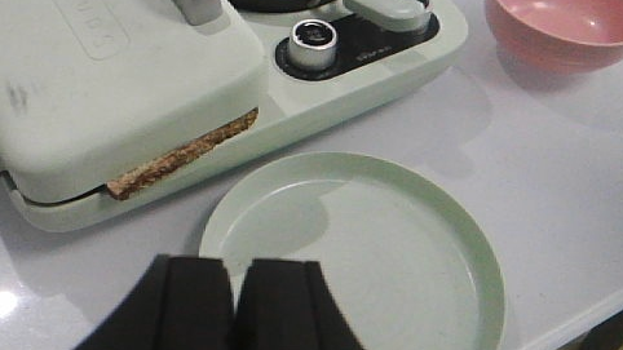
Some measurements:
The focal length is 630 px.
<question>Any idea how wide the silver knob at <313, 38> is? A rough figure will do.</question>
<answer>About 33 mm.</answer>
<question>Of the two, the pink bowl at <569, 9> and the silver knob at <313, 38>, which is closest to the camera?</question>
<answer>The silver knob.</answer>
<question>Judging from the image, how far is the pink bowl at <569, 9> from the silver knob at <313, 38>? A rough figure will do.</question>
<answer>About 279 mm.</answer>
